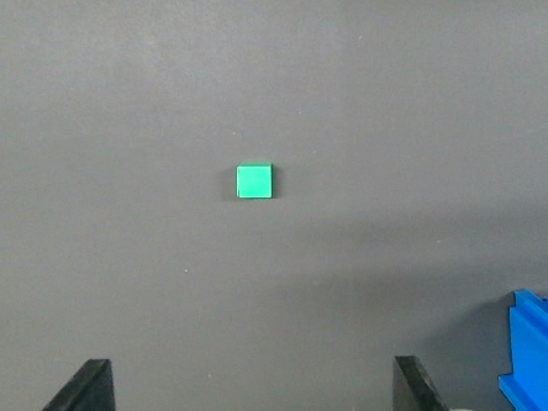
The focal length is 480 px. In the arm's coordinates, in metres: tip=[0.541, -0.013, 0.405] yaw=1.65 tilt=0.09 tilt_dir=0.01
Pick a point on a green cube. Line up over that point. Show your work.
Green cube: at (253, 182)
Going straight down, the gripper lands at: (278, 199)
Offset right in the image ≈ -0.027 m
Offset up in the image ≈ 0.024 m
Image right, in the arm's axes = (cos(yaw), sin(yaw)) = (cos(1.65), sin(1.65)) = (-0.079, 0.997)
Image up, in the arm's axes = (-sin(yaw), cos(yaw)) = (-0.997, -0.079)
Move = offset right × image right + offset up × image up = -0.027 × (-0.079, 0.997) + 0.024 × (-0.997, -0.079) = (-0.022, -0.029) m
Target = tip + move = (0.541, -0.013) + (-0.022, -0.029) = (0.519, -0.042) m
Length of the move = √((-0.022)² + (-0.029)²) = 0.036 m
Lined up to begin with (within 0.02 m)? 0.036 ≥ 0.02, so no
